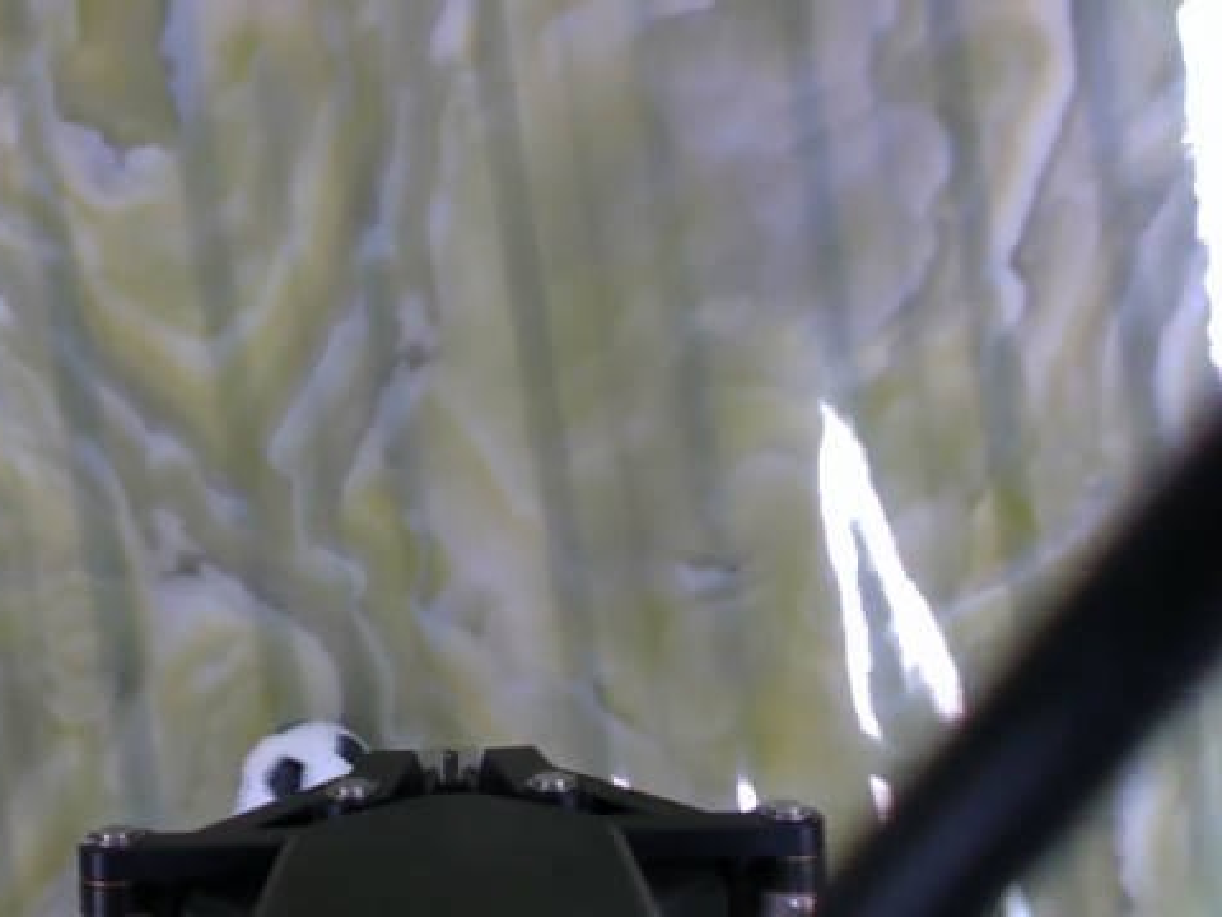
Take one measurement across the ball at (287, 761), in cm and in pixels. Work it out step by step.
True size ~ 3.0 cm
Edges: (240, 779), (357, 736)
Size in the image = sqrt((357 - 240)**2 + (779 - 736)**2) = 125 px
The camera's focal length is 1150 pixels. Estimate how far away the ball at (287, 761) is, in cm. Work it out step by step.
Distance from the camera = focal length * true size / size in the image = 1150 * 3.0 / 125 = 27.6 cm
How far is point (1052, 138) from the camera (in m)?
0.307
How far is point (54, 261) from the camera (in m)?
0.298
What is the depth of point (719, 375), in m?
0.304
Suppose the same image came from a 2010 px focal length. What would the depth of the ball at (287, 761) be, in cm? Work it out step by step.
Distance from the camera = focal length * true size / size in the image = 2010 * 3.0 / 125 = 48.2 cm
